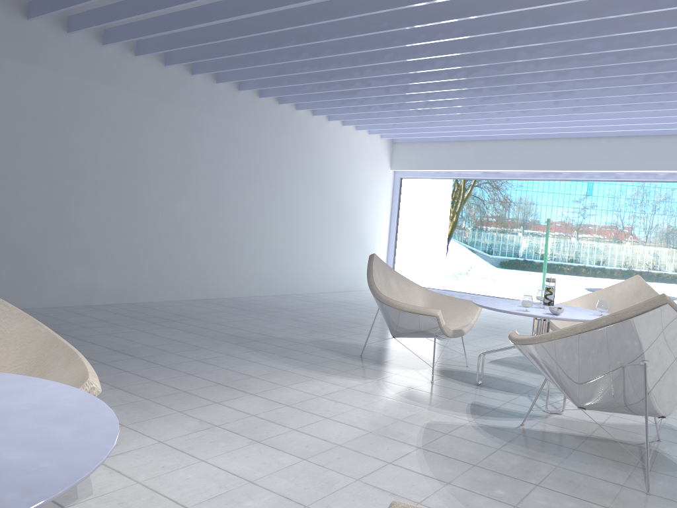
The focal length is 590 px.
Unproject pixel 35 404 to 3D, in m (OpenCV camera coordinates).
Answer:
(-0.54, 0.27, 1.05)

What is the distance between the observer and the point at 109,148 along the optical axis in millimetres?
5645

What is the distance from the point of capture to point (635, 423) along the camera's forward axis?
315 centimetres

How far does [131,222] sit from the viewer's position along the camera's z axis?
5.91 metres

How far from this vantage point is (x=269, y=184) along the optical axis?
294 inches

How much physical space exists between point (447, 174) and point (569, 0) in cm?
565

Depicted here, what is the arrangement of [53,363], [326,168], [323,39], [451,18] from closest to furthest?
[53,363], [451,18], [323,39], [326,168]

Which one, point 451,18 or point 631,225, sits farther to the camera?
point 631,225

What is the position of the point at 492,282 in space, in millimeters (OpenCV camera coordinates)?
(2774, 517, 10535)

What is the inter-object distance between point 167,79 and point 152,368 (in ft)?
12.1

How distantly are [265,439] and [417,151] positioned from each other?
761cm

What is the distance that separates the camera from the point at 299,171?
7913mm

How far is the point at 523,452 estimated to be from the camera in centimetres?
255

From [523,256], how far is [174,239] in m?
6.33

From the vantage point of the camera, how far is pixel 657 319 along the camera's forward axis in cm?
223

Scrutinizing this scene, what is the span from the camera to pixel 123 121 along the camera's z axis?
5736 mm

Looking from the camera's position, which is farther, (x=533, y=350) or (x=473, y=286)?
(x=473, y=286)

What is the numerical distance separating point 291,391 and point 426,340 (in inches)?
87.2

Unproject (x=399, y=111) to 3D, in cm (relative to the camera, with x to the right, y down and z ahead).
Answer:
(80, -186, 764)

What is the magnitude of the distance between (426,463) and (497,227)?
864 cm

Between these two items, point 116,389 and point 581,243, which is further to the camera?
point 581,243

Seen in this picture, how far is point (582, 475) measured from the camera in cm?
235

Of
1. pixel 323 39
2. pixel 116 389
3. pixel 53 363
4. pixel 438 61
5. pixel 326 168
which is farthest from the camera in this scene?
pixel 326 168
